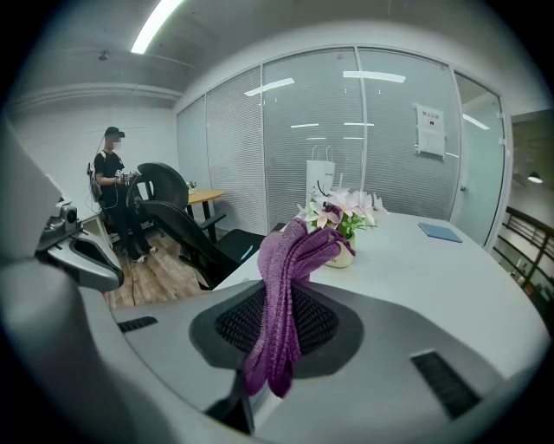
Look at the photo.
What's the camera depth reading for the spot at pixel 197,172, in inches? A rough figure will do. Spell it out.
Eighty-five inches
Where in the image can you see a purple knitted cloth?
286,286
